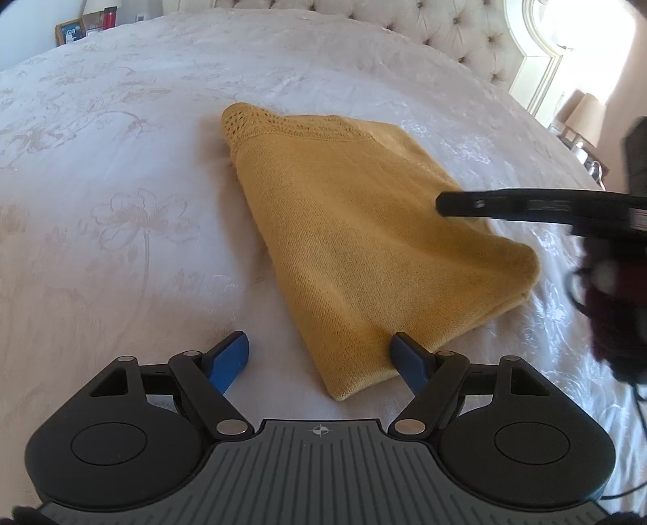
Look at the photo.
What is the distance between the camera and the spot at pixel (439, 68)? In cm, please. About 65.6 cm.
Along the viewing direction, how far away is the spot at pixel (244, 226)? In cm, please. It's roughly 17.1 cm from the lens.
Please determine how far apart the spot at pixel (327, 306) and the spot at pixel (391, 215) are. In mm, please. Roughly 84 mm.
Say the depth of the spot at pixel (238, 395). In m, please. 0.116 m from the camera.
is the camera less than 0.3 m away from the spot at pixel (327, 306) yep
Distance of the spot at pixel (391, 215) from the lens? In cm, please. It's roughly 18.8 cm from the lens.
